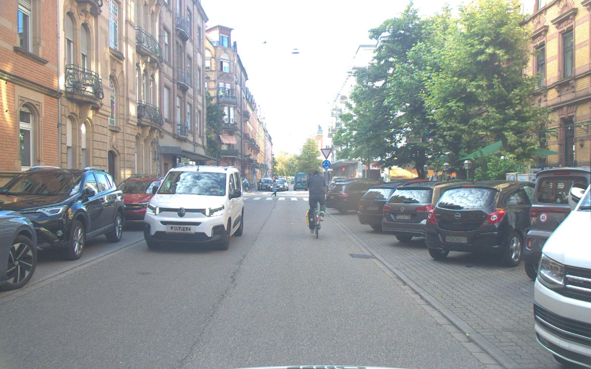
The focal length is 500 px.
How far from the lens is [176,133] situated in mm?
33751

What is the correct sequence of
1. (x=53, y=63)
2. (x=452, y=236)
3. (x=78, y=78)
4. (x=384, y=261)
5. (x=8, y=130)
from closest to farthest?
1. (x=452, y=236)
2. (x=384, y=261)
3. (x=8, y=130)
4. (x=53, y=63)
5. (x=78, y=78)

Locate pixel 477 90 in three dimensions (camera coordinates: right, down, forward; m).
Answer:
(7.31, -3.58, 20.47)

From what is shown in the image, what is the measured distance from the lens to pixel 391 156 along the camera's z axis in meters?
33.0

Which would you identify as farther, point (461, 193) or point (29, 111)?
point (29, 111)

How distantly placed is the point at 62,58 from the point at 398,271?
14026 mm

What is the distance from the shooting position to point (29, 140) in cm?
1566

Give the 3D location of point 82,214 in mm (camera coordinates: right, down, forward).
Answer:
(-4091, 599, 9340)

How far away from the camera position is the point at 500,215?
8.72 m

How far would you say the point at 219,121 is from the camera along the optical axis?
6173cm

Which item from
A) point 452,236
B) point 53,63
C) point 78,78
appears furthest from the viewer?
point 78,78

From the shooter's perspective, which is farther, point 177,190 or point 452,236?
point 177,190

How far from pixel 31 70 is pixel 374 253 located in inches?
459

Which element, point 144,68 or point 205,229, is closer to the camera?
point 205,229

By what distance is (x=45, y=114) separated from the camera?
52.2 ft

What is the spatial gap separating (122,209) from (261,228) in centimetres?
490

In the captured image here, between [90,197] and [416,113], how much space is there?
20997 millimetres

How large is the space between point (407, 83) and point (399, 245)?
16067 mm

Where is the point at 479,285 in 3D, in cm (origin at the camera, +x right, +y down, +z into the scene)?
(266, 148, 737)

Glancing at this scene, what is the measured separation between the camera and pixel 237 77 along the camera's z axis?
71.2 meters

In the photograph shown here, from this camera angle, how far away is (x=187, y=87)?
35.7 m

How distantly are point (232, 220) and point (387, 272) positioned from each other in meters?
4.13

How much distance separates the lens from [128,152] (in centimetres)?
2406
